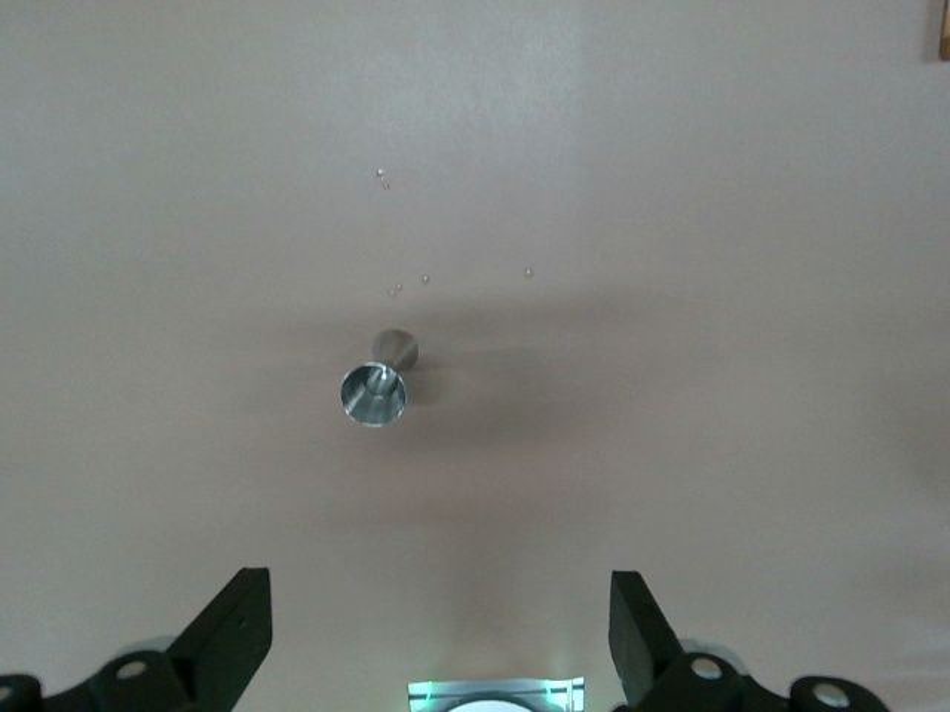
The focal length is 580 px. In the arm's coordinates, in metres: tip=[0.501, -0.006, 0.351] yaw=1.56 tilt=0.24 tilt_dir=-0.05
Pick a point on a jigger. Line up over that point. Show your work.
Jigger: at (379, 383)
Spot straight below the gripper: (472, 299)
Error right in the image: about -0.066 m
Error up in the image: about -0.038 m
Image right, in the arm's axes = (cos(yaw), sin(yaw)) = (cos(1.56), sin(1.56)) = (0.011, 1.000)
Image up, in the arm's axes = (-sin(yaw), cos(yaw)) = (-1.000, 0.011)
Move = error right * image right + error up * image up = -0.066 * (0.011, 1.000) + (-0.038) * (-1.000, 0.011) = (0.037, -0.066) m
New position = tip + move = (0.501, -0.006) + (0.037, -0.066) = (0.538, -0.072) m
Length of the move = sqrt(0.037^2 + (-0.066)^2) = 0.076 m
Lined up before the move (within 0.02 m)? 0.076 >= 0.02, so no
